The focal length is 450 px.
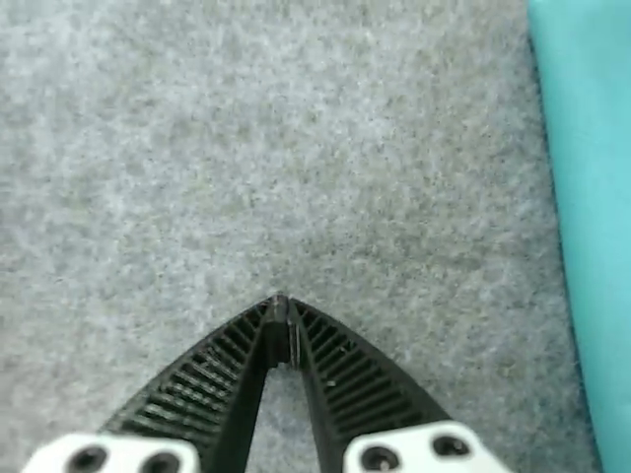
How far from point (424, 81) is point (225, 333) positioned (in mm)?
87

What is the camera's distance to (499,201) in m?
0.126

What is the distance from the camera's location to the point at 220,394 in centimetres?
8.8

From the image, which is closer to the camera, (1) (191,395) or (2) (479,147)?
(1) (191,395)

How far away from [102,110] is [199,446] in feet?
0.301

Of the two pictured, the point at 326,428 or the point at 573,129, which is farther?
the point at 573,129

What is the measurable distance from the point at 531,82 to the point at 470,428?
0.098 m

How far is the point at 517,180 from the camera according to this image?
126 mm

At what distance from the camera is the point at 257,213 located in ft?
0.408

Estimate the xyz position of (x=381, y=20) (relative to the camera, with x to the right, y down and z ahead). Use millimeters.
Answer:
(21, -59, 126)

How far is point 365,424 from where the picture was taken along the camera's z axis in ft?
0.264

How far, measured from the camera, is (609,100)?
0.367ft

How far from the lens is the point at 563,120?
11.8cm

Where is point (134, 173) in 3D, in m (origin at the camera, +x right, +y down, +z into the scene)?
(-0.047, -0.016, 0.123)

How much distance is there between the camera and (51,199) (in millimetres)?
123

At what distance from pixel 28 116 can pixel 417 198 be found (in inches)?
4.29

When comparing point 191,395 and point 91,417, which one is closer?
point 191,395

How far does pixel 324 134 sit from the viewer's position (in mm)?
125

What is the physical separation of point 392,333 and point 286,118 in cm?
6.7

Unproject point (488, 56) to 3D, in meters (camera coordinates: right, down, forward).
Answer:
(0.051, -0.049, 0.127)
